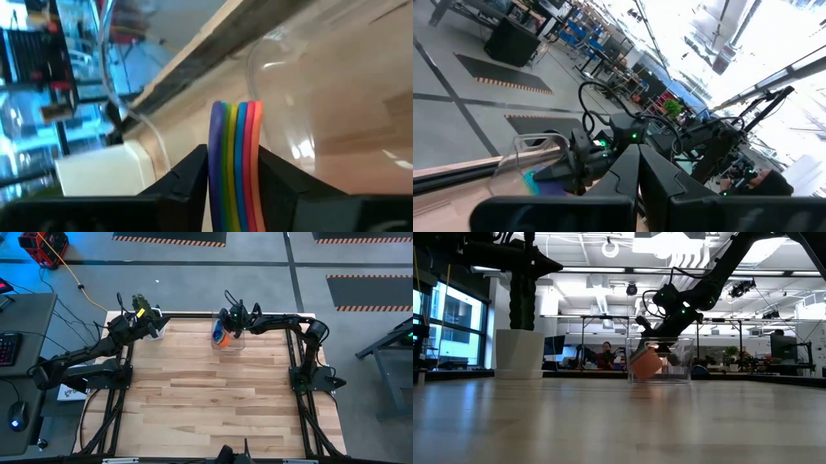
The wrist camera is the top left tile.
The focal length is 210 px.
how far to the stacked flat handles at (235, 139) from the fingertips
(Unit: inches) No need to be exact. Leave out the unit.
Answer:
1
